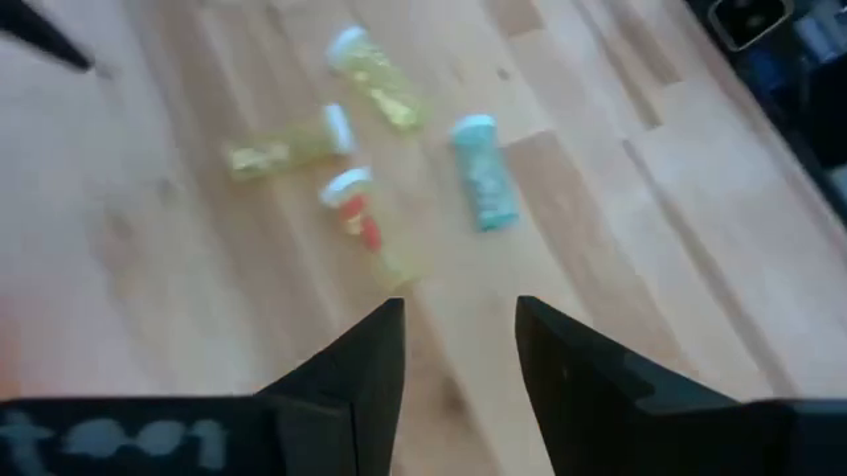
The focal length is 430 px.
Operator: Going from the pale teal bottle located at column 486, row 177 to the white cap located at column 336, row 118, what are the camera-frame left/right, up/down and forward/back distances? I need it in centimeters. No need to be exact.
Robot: Left 8 cm / up 3 cm / back 2 cm
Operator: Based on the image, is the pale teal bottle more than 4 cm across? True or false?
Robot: False
